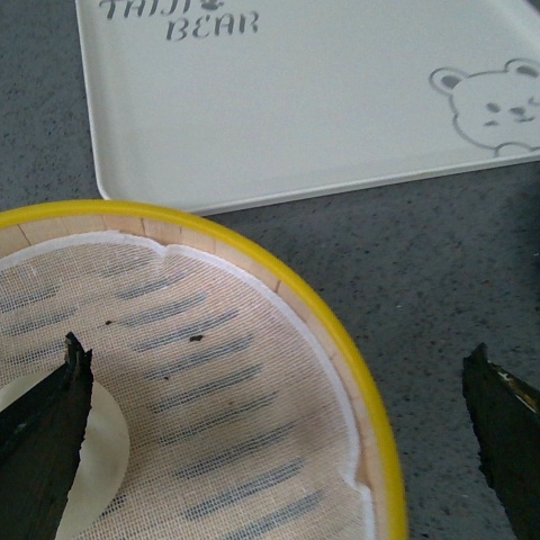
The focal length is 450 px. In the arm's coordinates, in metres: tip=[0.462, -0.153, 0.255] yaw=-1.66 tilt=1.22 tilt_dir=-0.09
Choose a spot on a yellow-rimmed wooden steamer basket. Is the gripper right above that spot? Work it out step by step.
Yellow-rimmed wooden steamer basket: at (273, 501)
Spot straight below the gripper: (246, 482)
Gap right in the image ≈ 0.011 m
Gap up in the image ≈ -0.006 m
Image right, in the arm's axes = (cos(yaw), sin(yaw)) = (cos(-1.66), sin(-1.66)) = (-0.089, -0.996)
Image up, in the arm's axes = (-sin(yaw), cos(yaw)) = (0.996, -0.089)
Move = gap right * image right + gap up * image up = 0.011 * (-0.089, -0.996) + (-0.006) * (0.996, -0.089) = (-0.007, -0.010) m
Goal = tip + move = (0.462, -0.153) + (-0.007, -0.010) = (0.455, -0.163) m
Length of the move = sqrt((-0.007)^2 + (-0.010)^2) = 0.012 m
Lined up (within 0.02 m)? 0.012 < 0.02, so yes
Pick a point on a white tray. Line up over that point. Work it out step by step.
White tray: at (326, 96)
Spot straight below the gripper: (246, 482)
Gap right in the image ≈ 0.061 m
Gap up in the image ≈ 0.260 m
Image right, in the arm's axes = (cos(yaw), sin(yaw)) = (cos(-1.66), sin(-1.66)) = (-0.089, -0.996)
Image up, in the arm's axes = (-sin(yaw), cos(yaw)) = (0.996, -0.089)
Move = gap right * image right + gap up * image up = 0.061 * (-0.089, -0.996) + 0.260 * (0.996, -0.089) = (0.254, -0.084) m
Goal = tip + move = (0.462, -0.153) + (0.254, -0.084) = (0.716, -0.237) m
Length of the move = sqrt(0.254^2 + (-0.084)^2) = 0.268 m
Lined up already (within 0.02 m)? 0.268 >= 0.02, so no
